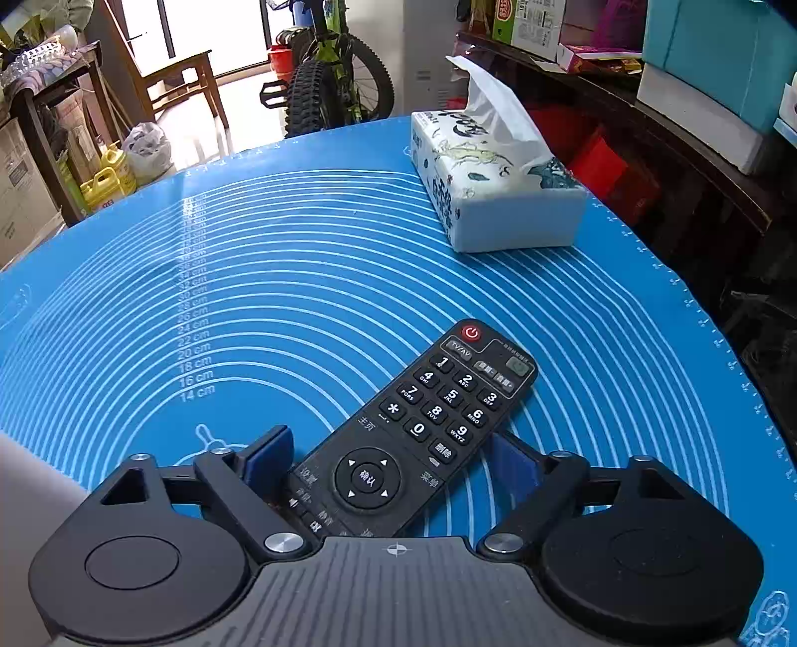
What is the depth value of the black remote control? Roughly is fine. Tell me briefly.
133mm from the camera.

Say the depth of the tissue box seen at x=488, y=205. Roughly is fine. Tell me briefly.
Roughly 195mm from the viewpoint.

I'm about to grab the black remote control. How wide is it? Roughly is fine. Tell me briefly.
Approximately 45mm.

